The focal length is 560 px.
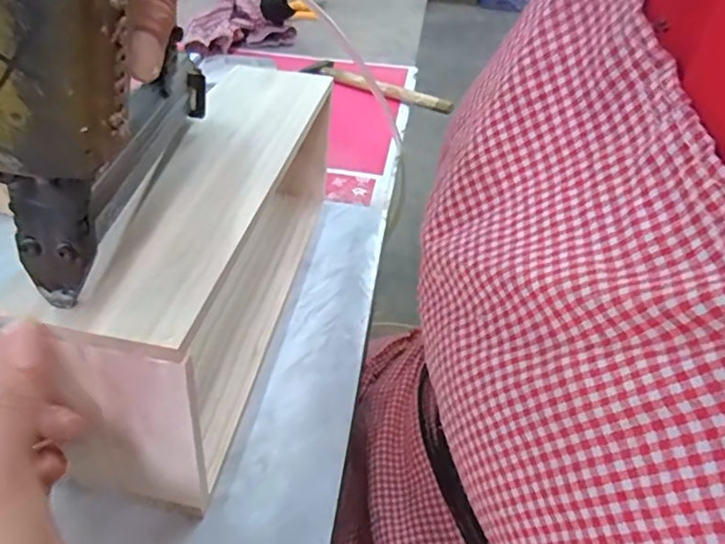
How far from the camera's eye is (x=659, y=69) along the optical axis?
0.163m

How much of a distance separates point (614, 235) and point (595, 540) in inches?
3.03

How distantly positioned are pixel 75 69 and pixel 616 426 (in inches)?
6.65

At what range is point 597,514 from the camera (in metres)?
0.134

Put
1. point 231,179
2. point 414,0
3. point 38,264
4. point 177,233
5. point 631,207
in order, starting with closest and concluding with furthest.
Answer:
point 631,207 → point 38,264 → point 177,233 → point 231,179 → point 414,0

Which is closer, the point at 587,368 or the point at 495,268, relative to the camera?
the point at 587,368

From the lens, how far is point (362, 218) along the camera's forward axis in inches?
21.71

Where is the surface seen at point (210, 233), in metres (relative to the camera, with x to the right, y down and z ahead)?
(-0.079, -0.020, 0.284)

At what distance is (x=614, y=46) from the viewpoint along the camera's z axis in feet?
0.572

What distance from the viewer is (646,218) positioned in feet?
0.497

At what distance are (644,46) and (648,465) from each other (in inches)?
4.46

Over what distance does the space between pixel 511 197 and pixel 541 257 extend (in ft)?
0.111

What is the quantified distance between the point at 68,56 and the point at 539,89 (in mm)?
149

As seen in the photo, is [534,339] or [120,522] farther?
[120,522]

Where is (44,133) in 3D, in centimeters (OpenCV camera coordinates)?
(-9.7, -4.2, 16.4)

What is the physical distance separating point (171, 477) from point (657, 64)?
0.873 feet

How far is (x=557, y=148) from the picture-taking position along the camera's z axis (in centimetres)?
19.0

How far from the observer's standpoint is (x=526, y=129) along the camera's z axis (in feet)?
0.651

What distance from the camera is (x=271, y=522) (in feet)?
0.971

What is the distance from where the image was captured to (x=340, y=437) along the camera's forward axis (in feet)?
1.129

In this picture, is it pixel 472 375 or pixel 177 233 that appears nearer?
pixel 472 375

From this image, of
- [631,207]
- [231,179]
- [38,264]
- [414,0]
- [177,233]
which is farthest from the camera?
[414,0]

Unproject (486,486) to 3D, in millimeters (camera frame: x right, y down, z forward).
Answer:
(37, 64, 172)
